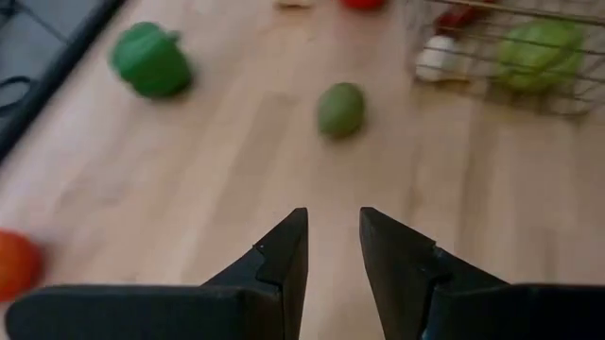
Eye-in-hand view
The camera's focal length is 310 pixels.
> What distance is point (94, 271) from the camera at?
Depth: 31.0 cm.
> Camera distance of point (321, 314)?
The camera is 26.3 cm from point (321, 314).
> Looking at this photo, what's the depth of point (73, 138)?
Its depth is about 39.1 cm.
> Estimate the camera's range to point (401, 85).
Point (401, 85) sits about 35.0 cm away.
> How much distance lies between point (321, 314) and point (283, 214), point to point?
approx 9.8 cm
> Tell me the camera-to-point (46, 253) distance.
Somewhere near 32.6 cm.
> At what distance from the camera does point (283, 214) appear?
The camera is 30.6 cm from point (283, 214).
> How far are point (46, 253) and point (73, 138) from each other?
approx 14.8 cm
